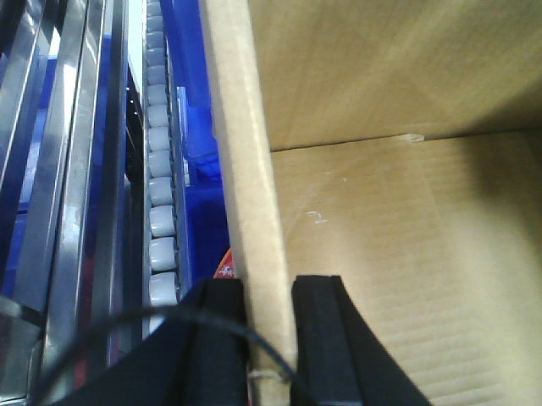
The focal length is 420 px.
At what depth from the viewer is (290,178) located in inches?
12.81

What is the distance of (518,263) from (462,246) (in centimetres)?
4.5

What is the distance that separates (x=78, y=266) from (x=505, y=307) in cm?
34.8

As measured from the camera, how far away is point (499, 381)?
0.282 m

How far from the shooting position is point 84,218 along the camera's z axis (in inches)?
15.87

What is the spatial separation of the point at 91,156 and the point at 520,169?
407 millimetres

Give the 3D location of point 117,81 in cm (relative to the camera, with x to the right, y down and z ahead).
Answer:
(-17.4, -12.4, 50.9)

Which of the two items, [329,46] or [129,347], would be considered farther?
[129,347]

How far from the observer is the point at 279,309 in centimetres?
9.2

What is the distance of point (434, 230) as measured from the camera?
0.319m

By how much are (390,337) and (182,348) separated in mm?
241

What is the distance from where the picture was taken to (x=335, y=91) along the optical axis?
27.1 centimetres

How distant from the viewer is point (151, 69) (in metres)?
0.573

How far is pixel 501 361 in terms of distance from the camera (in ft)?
0.942

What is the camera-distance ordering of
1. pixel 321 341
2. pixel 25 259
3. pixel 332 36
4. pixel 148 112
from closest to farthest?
pixel 321 341
pixel 332 36
pixel 25 259
pixel 148 112

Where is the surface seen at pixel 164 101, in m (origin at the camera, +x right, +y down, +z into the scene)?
(-0.122, -0.106, 0.534)

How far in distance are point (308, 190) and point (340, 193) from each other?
0.99 inches

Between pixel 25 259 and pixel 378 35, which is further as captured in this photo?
pixel 25 259

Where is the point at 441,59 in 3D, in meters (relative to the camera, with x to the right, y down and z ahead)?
(0.112, -0.077, 0.259)

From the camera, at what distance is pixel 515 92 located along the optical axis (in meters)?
0.304

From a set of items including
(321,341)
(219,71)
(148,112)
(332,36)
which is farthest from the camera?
(148,112)

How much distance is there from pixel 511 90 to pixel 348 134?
11.8cm

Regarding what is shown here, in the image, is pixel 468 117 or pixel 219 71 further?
pixel 468 117
